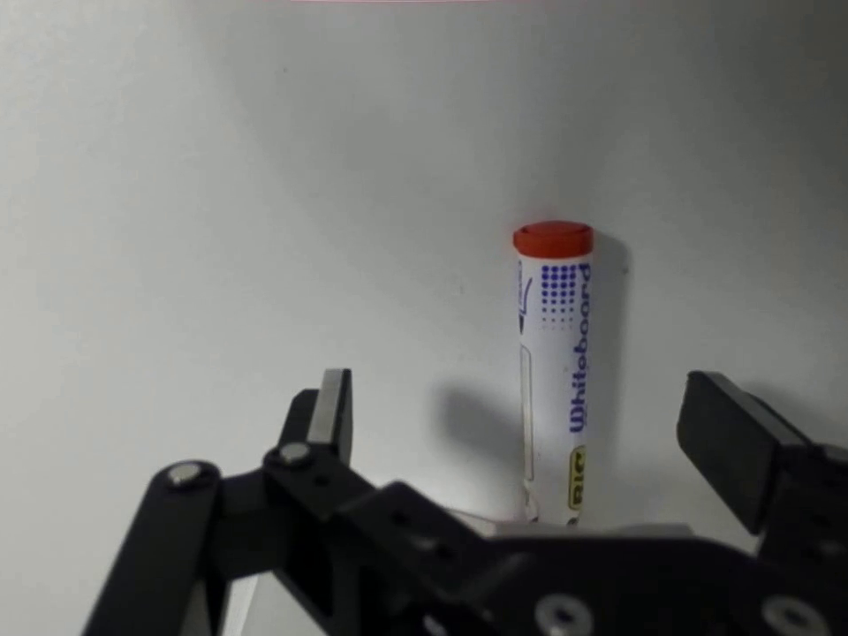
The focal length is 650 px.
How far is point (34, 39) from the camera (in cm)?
16.6
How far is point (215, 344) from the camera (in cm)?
19.6
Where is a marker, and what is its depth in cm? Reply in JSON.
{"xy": [555, 241], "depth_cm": 17.7}
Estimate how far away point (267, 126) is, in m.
0.175
